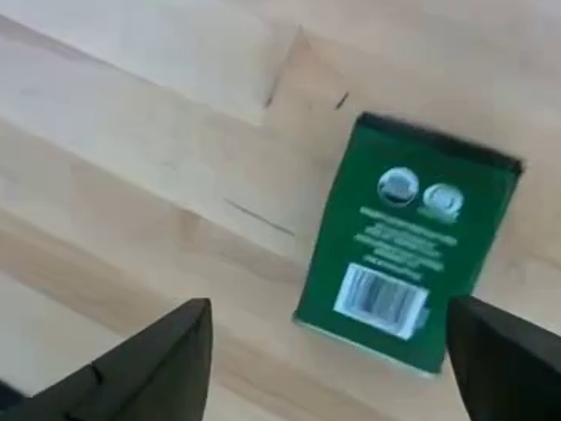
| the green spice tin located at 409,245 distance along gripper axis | 6.8 centimetres |
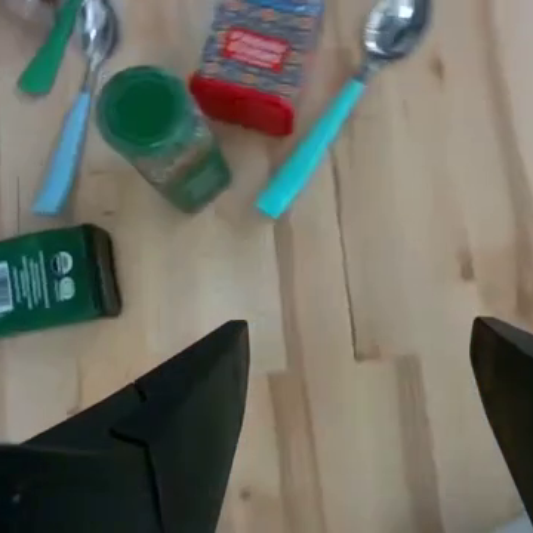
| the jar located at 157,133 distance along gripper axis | 12.8 centimetres |
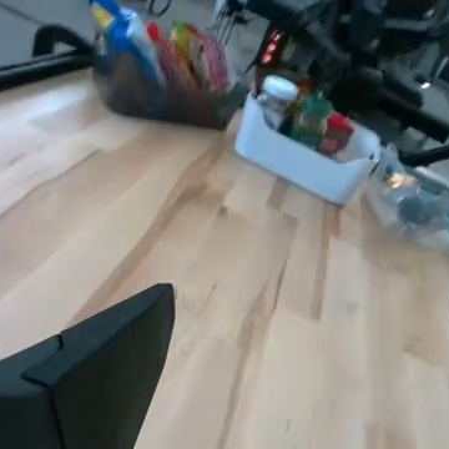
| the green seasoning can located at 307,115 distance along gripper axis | 44.1 centimetres |
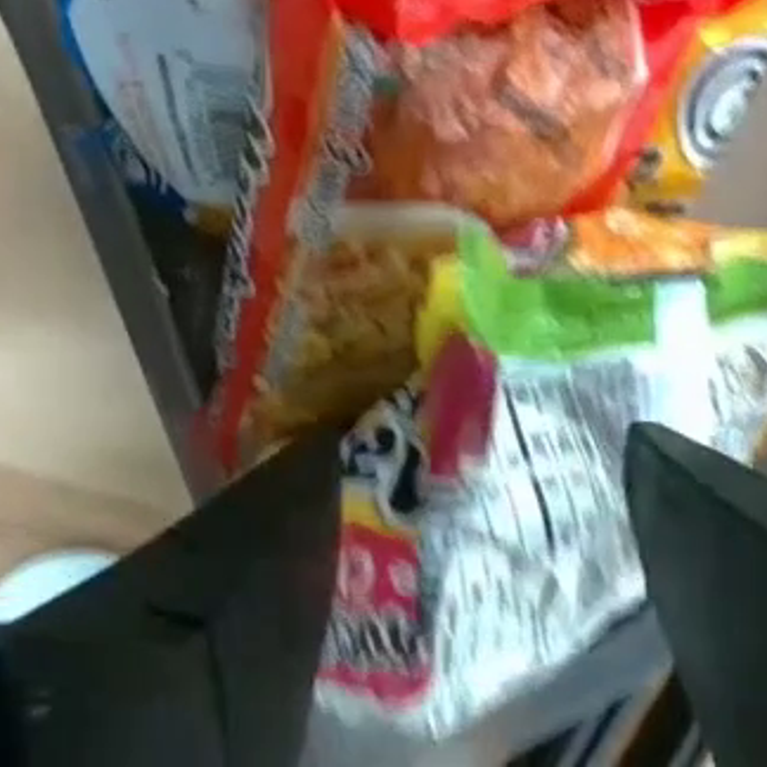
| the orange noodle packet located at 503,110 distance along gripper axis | 1.4 centimetres |
